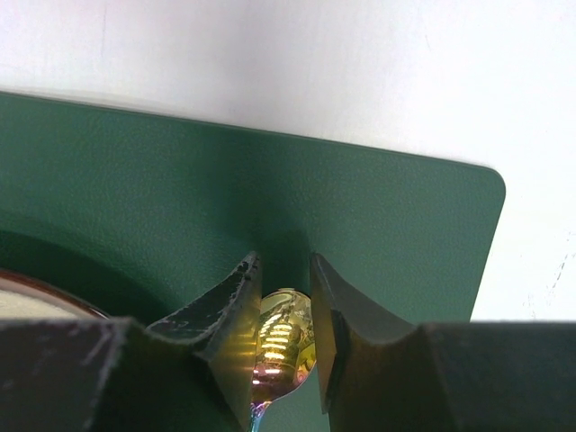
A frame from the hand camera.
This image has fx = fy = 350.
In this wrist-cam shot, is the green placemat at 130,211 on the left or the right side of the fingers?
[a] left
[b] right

[a]

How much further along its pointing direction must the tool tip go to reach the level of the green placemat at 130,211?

15 mm

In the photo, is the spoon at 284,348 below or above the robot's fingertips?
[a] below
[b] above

[a]

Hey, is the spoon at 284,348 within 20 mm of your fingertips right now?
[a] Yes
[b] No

[b]

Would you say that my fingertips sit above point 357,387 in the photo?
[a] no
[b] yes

[b]

